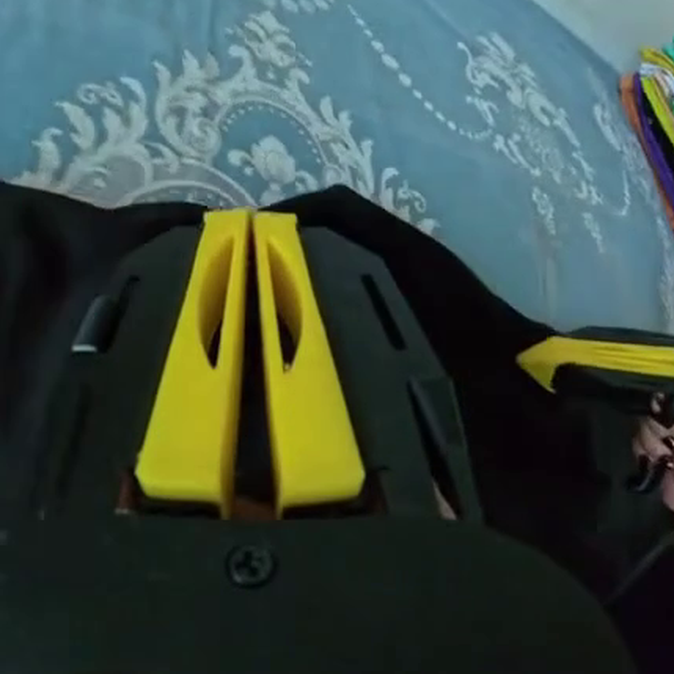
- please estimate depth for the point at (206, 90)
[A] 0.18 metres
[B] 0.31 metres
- B
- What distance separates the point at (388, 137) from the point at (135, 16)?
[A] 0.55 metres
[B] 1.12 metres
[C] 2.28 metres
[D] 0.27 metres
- D
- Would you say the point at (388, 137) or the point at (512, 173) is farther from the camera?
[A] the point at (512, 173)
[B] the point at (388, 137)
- A
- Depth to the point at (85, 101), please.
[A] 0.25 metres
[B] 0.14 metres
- A
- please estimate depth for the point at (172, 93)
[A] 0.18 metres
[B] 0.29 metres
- B
